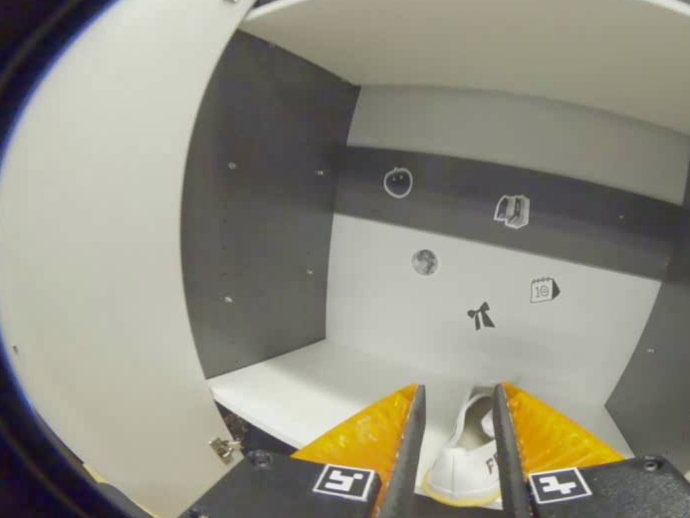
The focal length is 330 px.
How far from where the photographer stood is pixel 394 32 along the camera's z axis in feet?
0.701

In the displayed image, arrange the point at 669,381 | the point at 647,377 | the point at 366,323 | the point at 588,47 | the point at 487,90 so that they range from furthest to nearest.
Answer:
the point at 366,323
the point at 487,90
the point at 647,377
the point at 669,381
the point at 588,47

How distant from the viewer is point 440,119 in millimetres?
352

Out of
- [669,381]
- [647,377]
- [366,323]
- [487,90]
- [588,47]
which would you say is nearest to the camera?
[588,47]

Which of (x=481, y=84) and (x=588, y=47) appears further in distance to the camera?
(x=481, y=84)

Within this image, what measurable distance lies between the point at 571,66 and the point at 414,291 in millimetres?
349

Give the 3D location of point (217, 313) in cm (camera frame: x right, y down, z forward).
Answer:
(-13.8, 6.0, 31.2)

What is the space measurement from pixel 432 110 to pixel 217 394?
1.486 feet

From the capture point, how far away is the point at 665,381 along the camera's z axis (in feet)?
0.557

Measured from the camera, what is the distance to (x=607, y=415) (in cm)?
26.7

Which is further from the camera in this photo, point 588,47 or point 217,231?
point 217,231

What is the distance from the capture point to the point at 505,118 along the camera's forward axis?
30.9 cm

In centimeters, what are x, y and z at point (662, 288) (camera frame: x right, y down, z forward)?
(35.2, 3.9, 22.6)

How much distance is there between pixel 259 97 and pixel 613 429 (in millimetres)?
596

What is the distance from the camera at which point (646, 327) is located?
0.242m

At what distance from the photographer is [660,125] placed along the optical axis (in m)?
0.194

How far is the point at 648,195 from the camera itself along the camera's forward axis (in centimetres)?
22.7

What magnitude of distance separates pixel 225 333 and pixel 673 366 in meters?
0.469

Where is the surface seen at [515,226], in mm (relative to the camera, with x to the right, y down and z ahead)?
(191, -44, 323)

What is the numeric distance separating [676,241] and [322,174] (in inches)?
17.83

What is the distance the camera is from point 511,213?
0.323 meters

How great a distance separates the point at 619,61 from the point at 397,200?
1.026 feet
